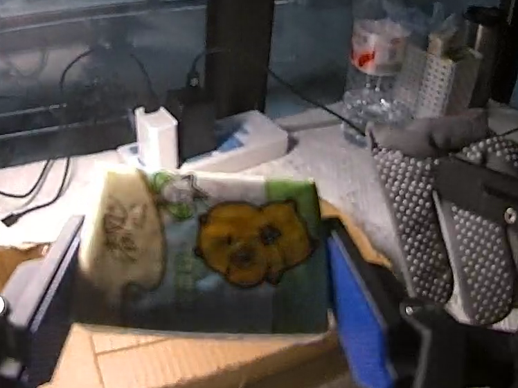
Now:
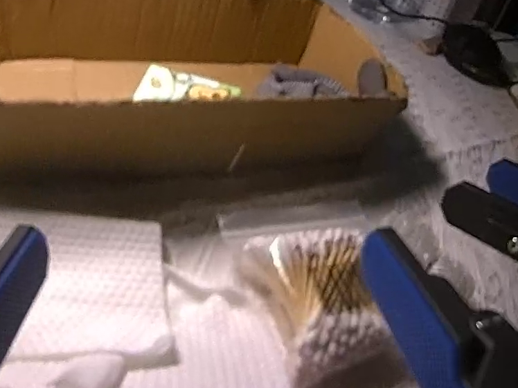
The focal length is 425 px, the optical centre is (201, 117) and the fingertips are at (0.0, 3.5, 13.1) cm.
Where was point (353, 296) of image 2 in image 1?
out of view
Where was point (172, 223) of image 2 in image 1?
out of view
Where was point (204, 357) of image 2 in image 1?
out of view
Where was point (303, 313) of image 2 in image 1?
out of view
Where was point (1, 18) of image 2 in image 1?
[6, 280]
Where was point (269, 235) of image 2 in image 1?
out of view
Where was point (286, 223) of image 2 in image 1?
out of view
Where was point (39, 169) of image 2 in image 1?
out of view
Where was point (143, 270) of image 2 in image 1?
out of view
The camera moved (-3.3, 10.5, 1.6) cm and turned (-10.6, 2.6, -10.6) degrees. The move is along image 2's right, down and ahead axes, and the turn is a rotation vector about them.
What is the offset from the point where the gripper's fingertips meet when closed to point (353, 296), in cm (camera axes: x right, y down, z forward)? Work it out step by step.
Same point in image 1: out of view, so can't triangulate
Depth ≈ 17.2 cm
Right of the camera ≈ 6.9 cm
Down from the camera ≈ 8.2 cm
From the fingertips = (right, down, depth) - fingertips = (6.9, 8.2, 17.2) - (0.0, 3.5, 13.1) = (6.9, 4.7, 4.1) cm
Between the fingers? no
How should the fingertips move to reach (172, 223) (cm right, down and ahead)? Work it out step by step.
Same point in image 1: out of view, so can't triangulate
Depth ≈ 22.1 cm
Right of the camera ≈ -1.5 cm
Down from the camera ≈ 5.7 cm
From the fingertips = (right, down, depth) - fingertips = (-1.5, 5.7, 22.1) - (0.0, 3.5, 13.1) = (-1.5, 2.2, 9.0) cm
Between the fingers? no
